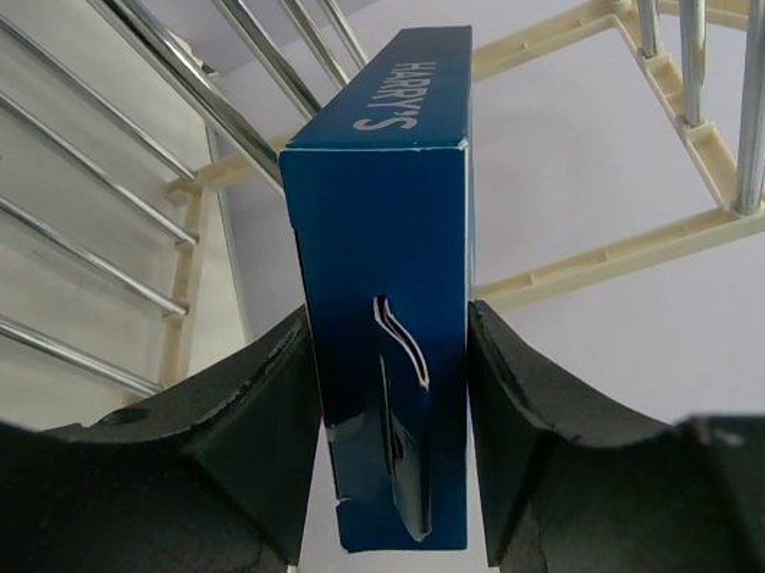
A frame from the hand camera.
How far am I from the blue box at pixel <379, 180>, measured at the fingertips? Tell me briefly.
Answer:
The distance separating the blue box at pixel <379, 180> from the fingertips is 5.9 centimeters.
